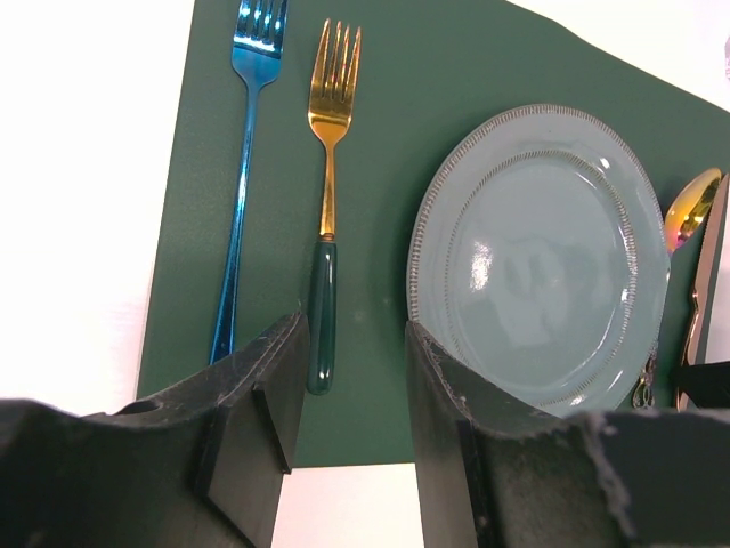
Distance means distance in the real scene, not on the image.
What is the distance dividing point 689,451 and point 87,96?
0.788ft

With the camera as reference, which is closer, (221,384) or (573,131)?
(221,384)

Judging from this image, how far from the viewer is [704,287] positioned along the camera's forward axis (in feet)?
1.245

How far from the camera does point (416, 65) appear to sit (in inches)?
10.31

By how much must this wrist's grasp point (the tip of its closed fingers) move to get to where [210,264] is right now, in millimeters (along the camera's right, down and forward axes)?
(-74, -23, 71)

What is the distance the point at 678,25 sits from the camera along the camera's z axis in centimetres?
35.6

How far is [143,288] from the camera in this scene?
0.209m

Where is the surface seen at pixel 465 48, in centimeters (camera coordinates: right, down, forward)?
(6.0, -14.3, 27.5)

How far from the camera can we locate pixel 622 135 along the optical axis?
33.5 cm

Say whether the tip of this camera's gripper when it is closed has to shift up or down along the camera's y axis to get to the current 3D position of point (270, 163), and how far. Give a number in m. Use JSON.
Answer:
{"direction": "up", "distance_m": 0.075}

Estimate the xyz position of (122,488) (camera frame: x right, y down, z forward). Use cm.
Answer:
(-2.6, 2.2, 4.6)

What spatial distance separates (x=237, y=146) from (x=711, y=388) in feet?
1.239

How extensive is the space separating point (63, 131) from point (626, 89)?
0.367 metres

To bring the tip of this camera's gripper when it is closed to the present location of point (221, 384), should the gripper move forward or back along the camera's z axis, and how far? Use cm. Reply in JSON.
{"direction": "back", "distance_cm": 6.2}

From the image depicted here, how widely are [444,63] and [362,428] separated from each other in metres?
0.223

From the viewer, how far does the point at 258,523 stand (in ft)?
0.285

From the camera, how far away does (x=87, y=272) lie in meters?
0.199

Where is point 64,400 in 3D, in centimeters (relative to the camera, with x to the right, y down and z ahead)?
(-13.7, 5.5, 19.8)

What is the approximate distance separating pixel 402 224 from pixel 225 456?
0.686 feet

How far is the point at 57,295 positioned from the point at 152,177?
0.067m

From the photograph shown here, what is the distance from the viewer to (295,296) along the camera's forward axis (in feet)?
0.784

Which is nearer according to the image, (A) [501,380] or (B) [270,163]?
(B) [270,163]

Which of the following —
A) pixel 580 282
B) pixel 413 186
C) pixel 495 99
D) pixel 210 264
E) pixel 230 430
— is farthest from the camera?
pixel 580 282

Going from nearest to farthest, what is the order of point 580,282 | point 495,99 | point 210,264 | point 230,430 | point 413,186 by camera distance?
1. point 230,430
2. point 210,264
3. point 413,186
4. point 495,99
5. point 580,282

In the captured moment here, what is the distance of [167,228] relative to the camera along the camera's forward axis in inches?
8.33

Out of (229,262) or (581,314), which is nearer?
(229,262)

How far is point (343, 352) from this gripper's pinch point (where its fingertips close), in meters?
0.106
